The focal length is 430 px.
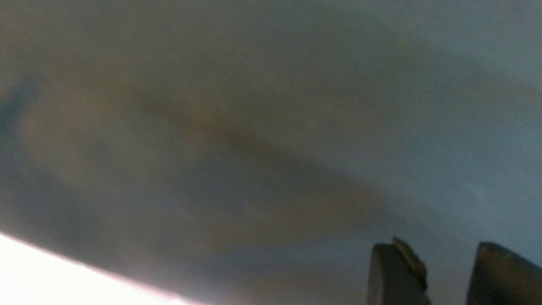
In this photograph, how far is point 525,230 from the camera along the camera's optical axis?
0.180 m

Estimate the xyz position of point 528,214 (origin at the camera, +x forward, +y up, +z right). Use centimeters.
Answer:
(17.9, -2.6, 10.6)

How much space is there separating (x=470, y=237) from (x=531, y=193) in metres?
0.030

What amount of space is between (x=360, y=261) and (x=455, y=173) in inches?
2.10

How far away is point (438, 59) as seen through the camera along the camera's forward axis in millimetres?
166

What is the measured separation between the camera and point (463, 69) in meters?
0.167

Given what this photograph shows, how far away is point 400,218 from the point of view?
7.07 inches

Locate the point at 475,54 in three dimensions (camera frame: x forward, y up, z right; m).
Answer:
(0.166, 0.037, 0.078)

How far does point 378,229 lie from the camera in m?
0.181

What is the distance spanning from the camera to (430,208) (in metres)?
0.179

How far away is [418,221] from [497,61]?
0.069 meters

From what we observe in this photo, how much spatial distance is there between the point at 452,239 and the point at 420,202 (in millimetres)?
22

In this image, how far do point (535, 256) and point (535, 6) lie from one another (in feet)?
0.333

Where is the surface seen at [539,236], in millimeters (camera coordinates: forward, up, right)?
(181, -35, 112)

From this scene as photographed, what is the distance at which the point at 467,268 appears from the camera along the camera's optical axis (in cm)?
18.5

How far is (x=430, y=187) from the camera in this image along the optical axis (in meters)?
0.177

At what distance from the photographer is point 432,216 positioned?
0.589 feet
